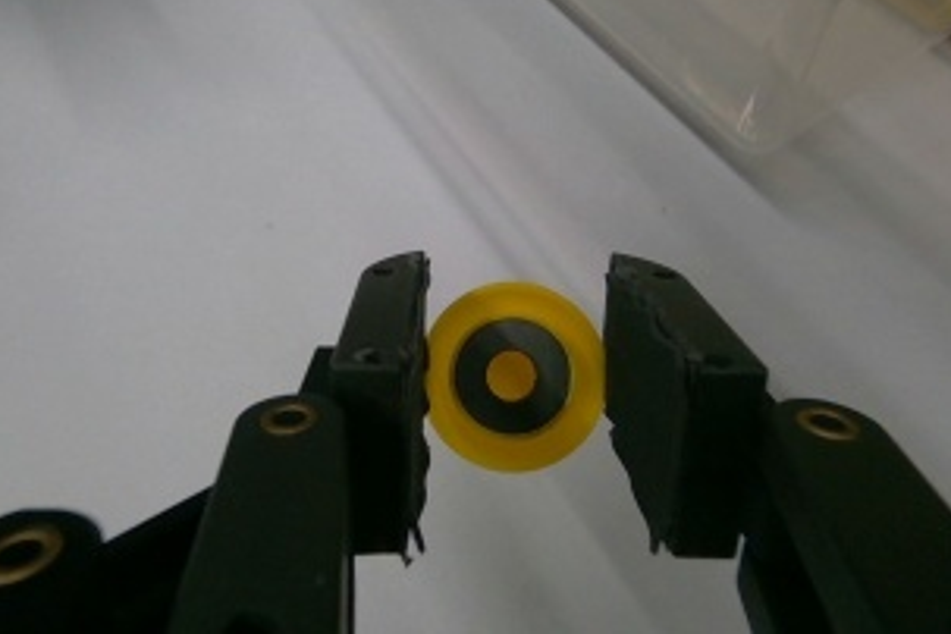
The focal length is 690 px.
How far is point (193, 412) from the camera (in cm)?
16.7
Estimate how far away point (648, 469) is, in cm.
7.9
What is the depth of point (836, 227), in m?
0.162
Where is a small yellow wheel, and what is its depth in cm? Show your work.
Position in the image: (516, 375)
Endpoints: (516, 284), (516, 469)
Apparent size = 469 - 284 = 185 px
Actual size ≈ 2.4 cm
Distance = focal length * actual size / apparent size = 690 * 2.4 / 185 = 9.0 cm
